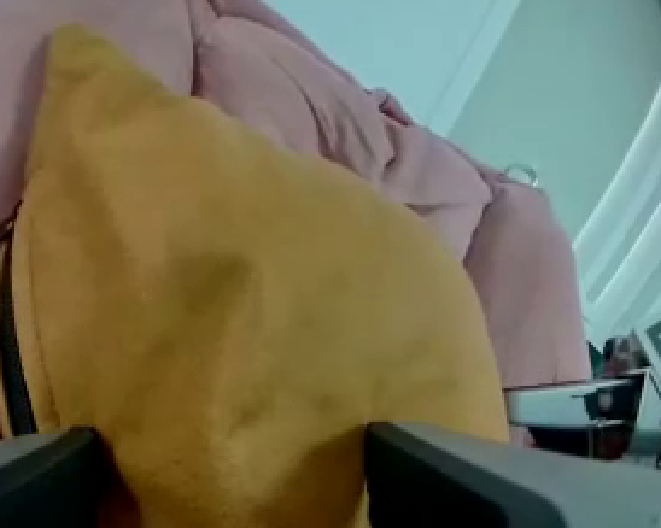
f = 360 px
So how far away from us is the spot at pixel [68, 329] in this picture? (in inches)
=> 2.9 in.
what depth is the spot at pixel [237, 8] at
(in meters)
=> 0.251 m.
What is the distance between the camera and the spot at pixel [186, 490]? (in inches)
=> 2.5 in.
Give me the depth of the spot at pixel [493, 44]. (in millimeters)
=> 1064 mm.
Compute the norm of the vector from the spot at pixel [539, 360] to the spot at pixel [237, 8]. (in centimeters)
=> 46.4 cm.
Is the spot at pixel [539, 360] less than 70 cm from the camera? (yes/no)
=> Yes.
